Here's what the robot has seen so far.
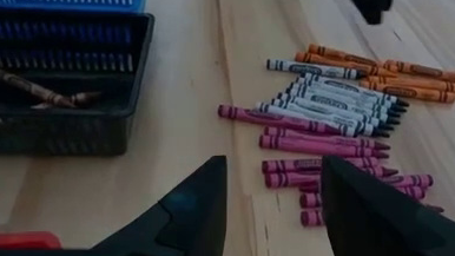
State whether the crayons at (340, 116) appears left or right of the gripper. right
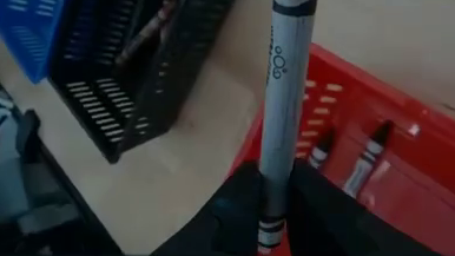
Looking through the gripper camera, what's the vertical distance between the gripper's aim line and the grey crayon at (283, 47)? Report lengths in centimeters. 4.0 up
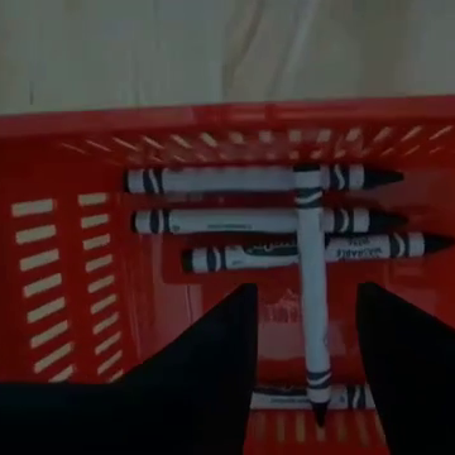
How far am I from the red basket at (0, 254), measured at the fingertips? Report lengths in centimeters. 7.6
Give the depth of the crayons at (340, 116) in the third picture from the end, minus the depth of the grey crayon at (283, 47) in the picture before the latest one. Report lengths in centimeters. 21.5
